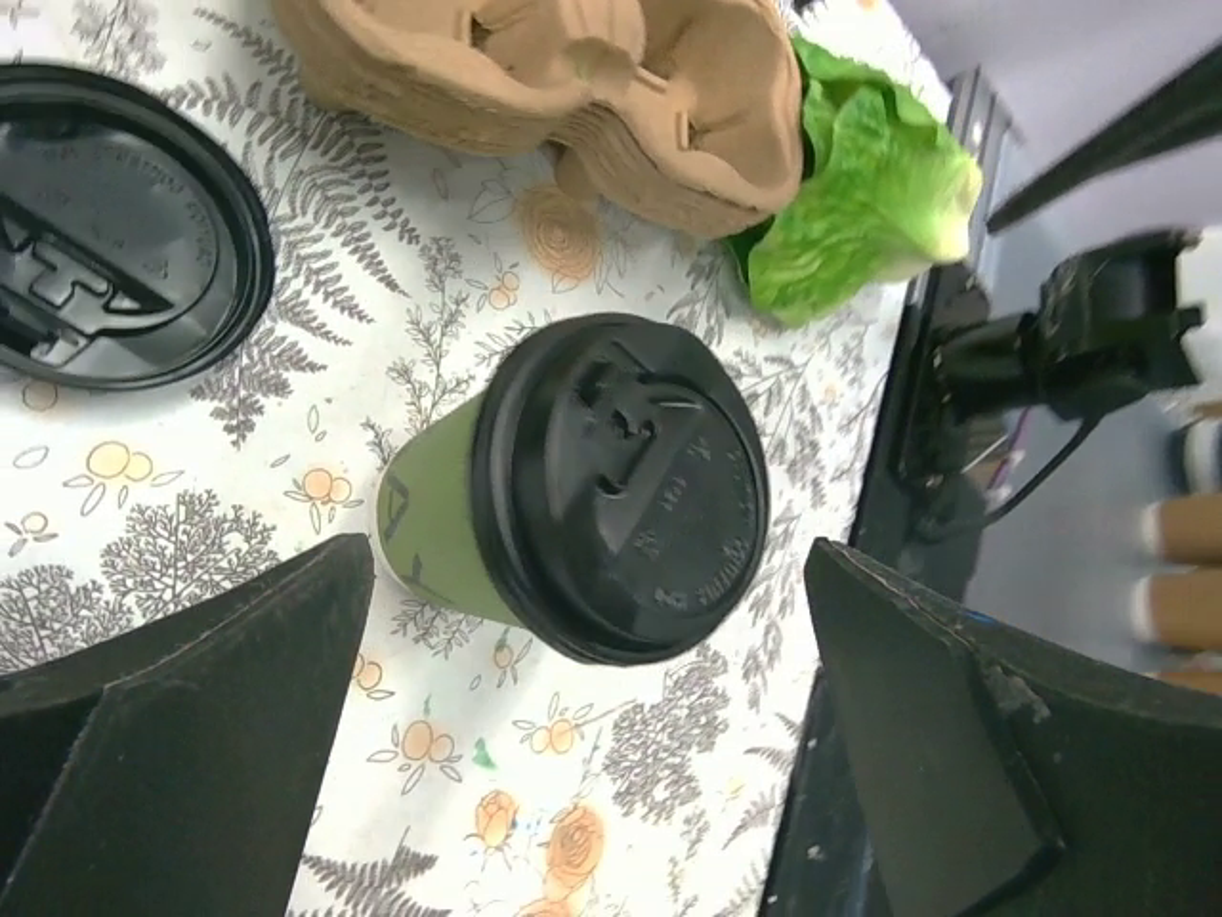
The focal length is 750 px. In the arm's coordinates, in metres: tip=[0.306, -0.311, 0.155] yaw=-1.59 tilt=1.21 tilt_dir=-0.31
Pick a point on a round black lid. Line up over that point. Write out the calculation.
Round black lid: at (134, 224)
Going straight down, the gripper lands at: (542, 562)
Offset right in the picture ≈ -0.081 m
Offset up in the picture ≈ 0.101 m
Picture right, in the arm's axes = (cos(yaw), sin(yaw)) = (cos(-1.59), sin(-1.59)) = (-0.019, -1.000)
Picture up, in the arm's axes = (-sin(yaw), cos(yaw)) = (1.000, -0.019)
Move = offset right · picture right + offset up · picture up = -0.081 · (-0.019, -1.000) + 0.101 · (1.000, -0.019) = (0.103, 0.079) m
Target = tip + move = (0.306, -0.311) + (0.103, 0.079) = (0.409, -0.232) m
Length of the move = √(0.103² + 0.079²) = 0.130 m
Lined up already (within 0.02 m)? 0.130 ≥ 0.02, so no
